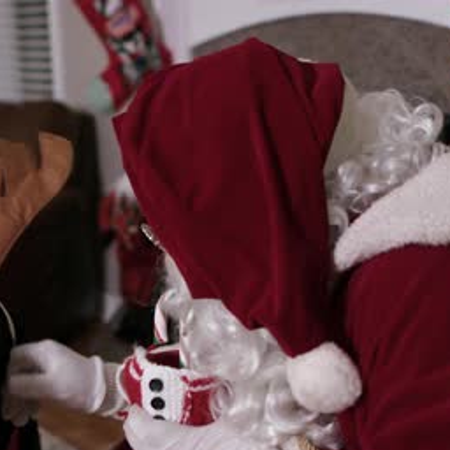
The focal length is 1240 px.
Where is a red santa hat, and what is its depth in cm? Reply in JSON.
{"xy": [248, 197], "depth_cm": 133.5}
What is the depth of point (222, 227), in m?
1.340
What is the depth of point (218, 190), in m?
1.337
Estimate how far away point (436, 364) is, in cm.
122.6
